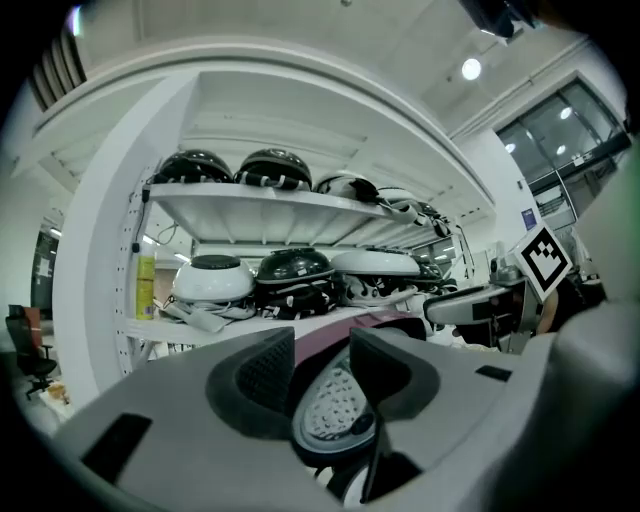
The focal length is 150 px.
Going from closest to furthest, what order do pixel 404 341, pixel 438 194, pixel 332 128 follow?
1. pixel 404 341
2. pixel 332 128
3. pixel 438 194

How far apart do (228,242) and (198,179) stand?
22.71 inches

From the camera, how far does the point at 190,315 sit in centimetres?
28.4

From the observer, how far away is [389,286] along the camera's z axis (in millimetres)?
535

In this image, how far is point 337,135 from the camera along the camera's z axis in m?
1.217

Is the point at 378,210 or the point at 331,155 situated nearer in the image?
the point at 378,210

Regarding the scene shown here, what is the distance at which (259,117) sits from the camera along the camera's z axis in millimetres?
942

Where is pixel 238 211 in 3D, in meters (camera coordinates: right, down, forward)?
(-0.331, -0.168, 0.551)

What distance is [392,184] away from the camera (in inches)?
78.62

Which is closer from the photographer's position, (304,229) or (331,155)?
(304,229)

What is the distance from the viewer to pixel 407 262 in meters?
0.543

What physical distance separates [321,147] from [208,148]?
3.728 feet

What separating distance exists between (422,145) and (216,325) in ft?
5.845

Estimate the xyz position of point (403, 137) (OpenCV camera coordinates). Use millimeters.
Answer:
(681, -965, 982)

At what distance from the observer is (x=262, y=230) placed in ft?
2.548

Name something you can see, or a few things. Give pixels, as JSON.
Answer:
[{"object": "lid", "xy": [334, 411]}]

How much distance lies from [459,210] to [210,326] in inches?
178.69

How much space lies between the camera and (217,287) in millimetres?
361
